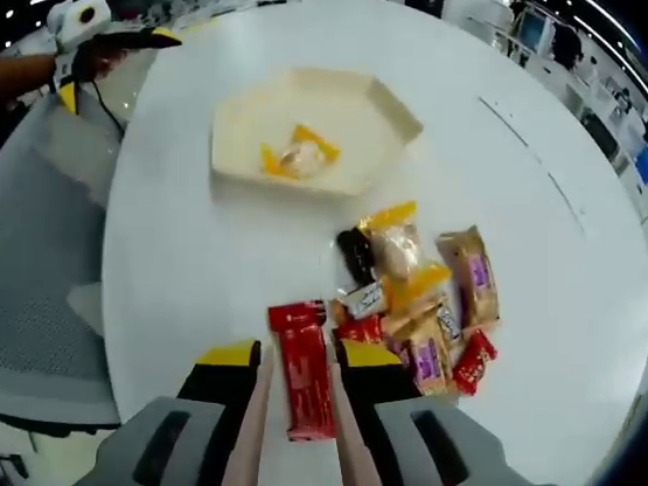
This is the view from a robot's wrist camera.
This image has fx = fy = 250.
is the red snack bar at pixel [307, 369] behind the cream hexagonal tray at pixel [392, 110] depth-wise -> Nope.
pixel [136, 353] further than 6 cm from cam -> Yep.
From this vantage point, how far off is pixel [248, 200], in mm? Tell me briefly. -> The depth of pixel [248, 200] is 207 mm.
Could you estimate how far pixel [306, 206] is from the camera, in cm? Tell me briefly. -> Pixel [306, 206] sits 20.5 cm from the camera.
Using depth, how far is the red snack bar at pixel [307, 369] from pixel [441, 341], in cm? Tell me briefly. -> As the crow flies, the red snack bar at pixel [307, 369] to pixel [441, 341] is 9.0 cm.
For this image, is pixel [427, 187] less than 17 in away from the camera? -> Yep.
